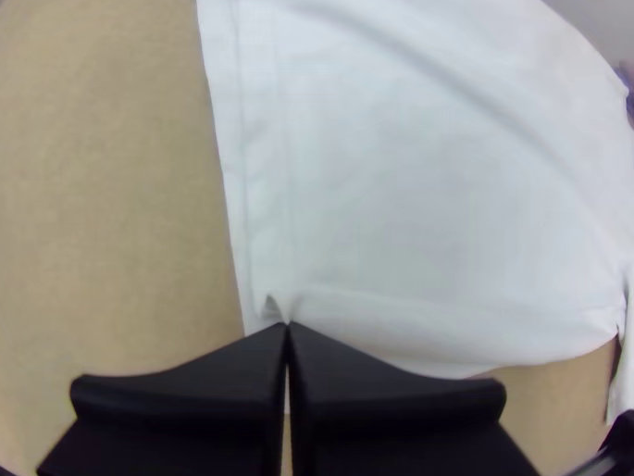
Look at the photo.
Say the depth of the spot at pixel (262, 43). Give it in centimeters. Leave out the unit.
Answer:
19.7
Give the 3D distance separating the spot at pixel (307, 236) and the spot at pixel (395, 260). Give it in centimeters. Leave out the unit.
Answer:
5.5
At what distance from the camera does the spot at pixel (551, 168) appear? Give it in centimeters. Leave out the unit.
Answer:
23.2
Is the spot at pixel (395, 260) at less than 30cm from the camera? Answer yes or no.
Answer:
Yes.
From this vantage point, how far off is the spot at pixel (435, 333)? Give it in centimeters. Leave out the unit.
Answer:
18.2
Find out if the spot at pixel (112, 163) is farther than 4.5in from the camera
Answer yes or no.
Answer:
Yes.
